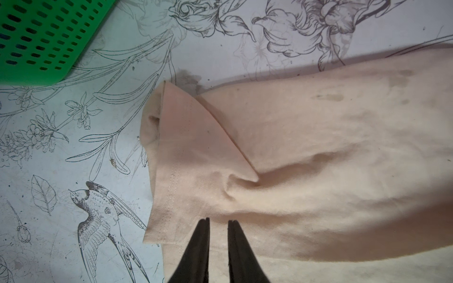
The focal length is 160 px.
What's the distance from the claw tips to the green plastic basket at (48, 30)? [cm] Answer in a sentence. The fingertips are 19.7 centimeters from the green plastic basket.
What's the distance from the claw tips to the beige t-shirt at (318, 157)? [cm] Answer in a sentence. The fingertips are 9.9 centimeters from the beige t-shirt.
